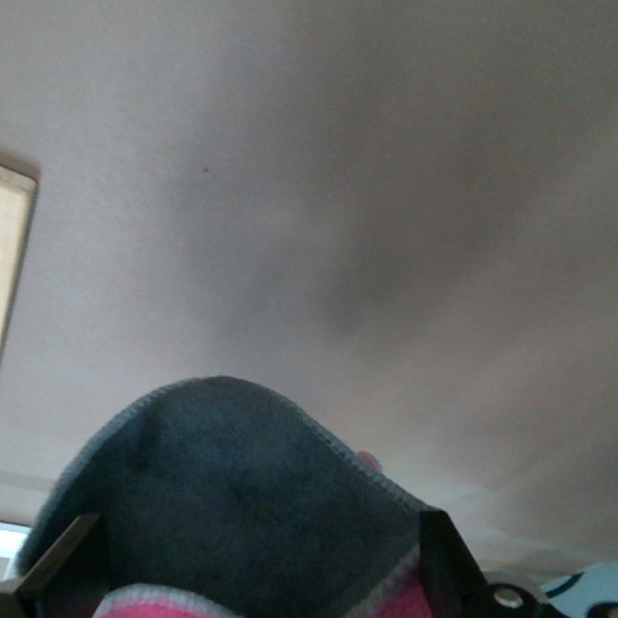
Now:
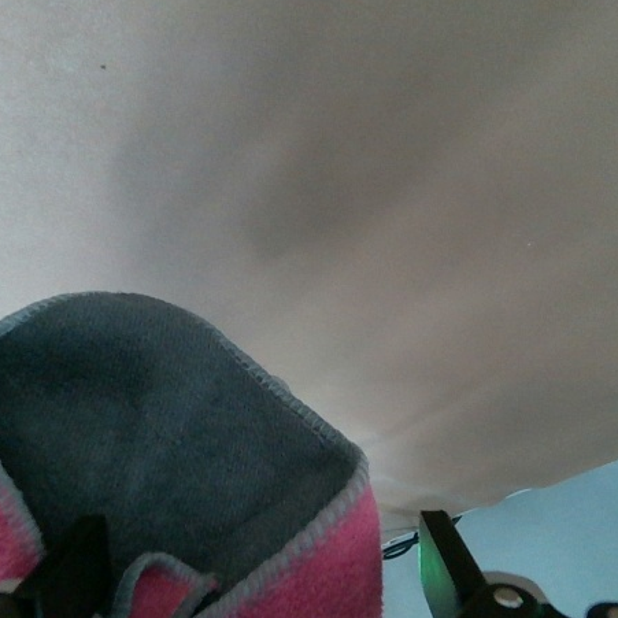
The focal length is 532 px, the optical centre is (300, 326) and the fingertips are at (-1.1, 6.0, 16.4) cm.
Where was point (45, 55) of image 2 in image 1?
[157, 167]
